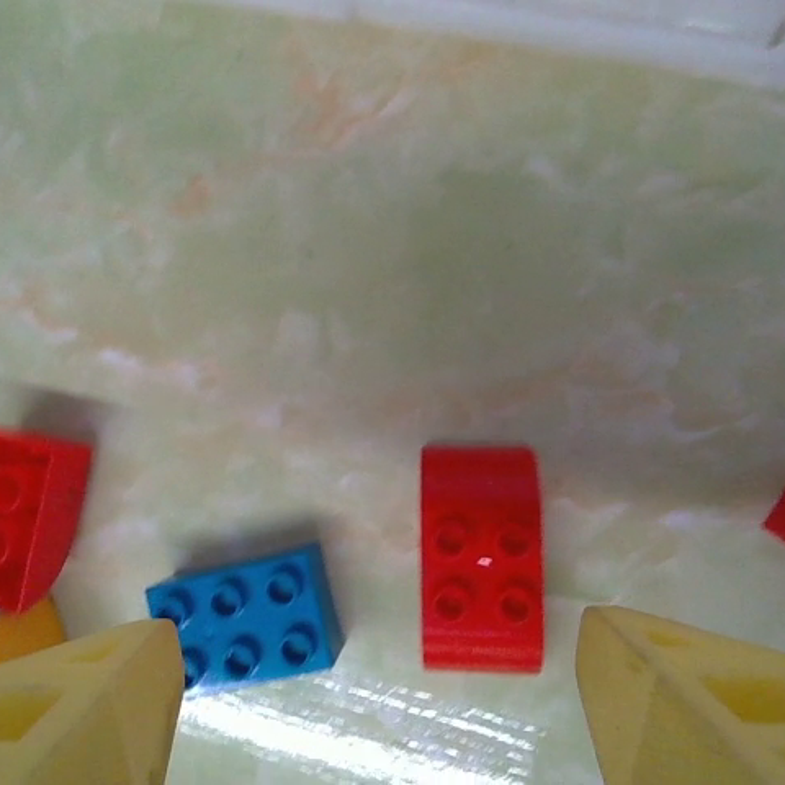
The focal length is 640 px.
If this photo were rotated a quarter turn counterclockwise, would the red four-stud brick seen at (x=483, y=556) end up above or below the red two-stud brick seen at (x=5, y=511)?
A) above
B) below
A
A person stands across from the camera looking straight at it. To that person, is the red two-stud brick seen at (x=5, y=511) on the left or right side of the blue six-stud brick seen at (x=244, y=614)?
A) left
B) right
B
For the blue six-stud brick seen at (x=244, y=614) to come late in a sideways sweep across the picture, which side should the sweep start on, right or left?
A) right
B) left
A
